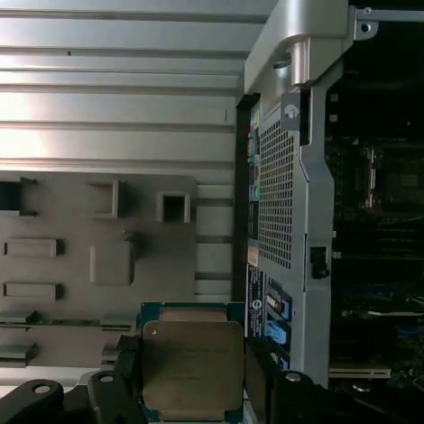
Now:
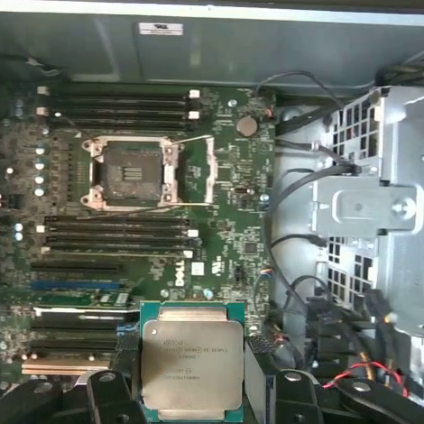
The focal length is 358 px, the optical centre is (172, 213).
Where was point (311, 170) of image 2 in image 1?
out of view
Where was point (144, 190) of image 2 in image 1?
[420, 196]
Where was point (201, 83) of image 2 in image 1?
out of view
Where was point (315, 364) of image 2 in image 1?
out of view
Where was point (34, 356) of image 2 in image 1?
hidden
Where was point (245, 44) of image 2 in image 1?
out of view
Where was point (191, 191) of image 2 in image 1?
out of view
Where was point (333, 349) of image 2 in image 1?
out of view
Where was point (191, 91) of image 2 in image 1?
out of view
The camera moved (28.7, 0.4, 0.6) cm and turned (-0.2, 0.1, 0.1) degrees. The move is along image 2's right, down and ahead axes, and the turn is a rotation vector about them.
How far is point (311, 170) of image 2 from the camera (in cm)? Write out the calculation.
Same point in image 1: out of view, so can't triangulate
Depth: about 38.0 cm
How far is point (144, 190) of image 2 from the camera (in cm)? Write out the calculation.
Same point in image 1: (420, 196)
Lens distortion: too large to triangulate
Depth: about 36.3 cm
